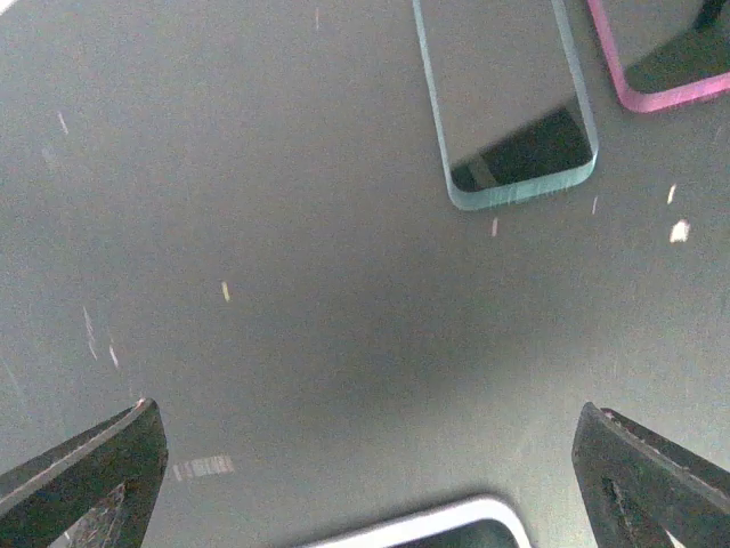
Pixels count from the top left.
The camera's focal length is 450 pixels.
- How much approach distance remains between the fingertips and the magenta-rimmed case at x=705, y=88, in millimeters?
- Approx. 144 mm.
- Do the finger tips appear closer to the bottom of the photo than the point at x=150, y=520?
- No.
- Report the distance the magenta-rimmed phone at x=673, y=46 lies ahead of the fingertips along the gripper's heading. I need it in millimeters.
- Close to 160 mm.
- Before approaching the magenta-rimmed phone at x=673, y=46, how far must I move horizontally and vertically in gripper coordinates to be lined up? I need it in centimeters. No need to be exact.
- The gripper should go 14 cm to the right and 8 cm up.
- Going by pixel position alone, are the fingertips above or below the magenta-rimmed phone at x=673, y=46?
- The fingertips appear below the magenta-rimmed phone at x=673, y=46 in the image.
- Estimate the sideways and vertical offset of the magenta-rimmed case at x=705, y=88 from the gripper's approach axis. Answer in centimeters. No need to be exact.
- The sideways and vertical offset from the gripper's axis to the magenta-rimmed case at x=705, y=88 is 15 cm to the right and 6 cm up.
